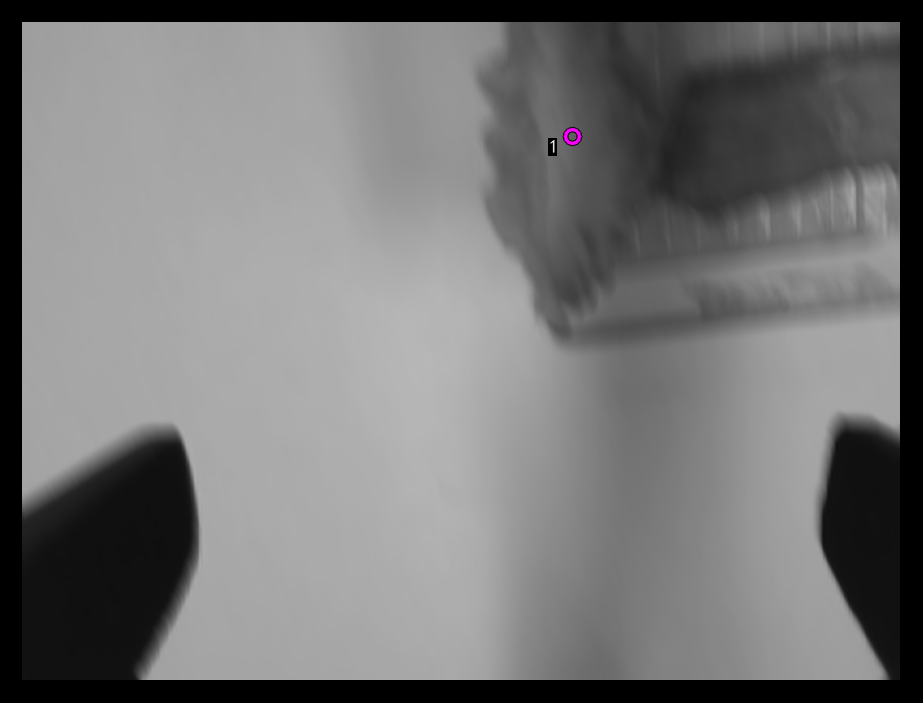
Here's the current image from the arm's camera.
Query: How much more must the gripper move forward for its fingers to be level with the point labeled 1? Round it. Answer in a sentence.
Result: Counting only the direction the gripper points, the point labeled 1 is ahead of the jaw tips by 15cm.
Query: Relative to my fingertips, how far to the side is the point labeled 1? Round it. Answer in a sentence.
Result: Relative to the jaws, the side-to-side position of the point labeled 1 is 2cm to the right.
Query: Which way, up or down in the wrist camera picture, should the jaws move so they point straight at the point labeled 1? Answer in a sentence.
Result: For pointing at the point labeled 1, the required shift in the wrist image is up.
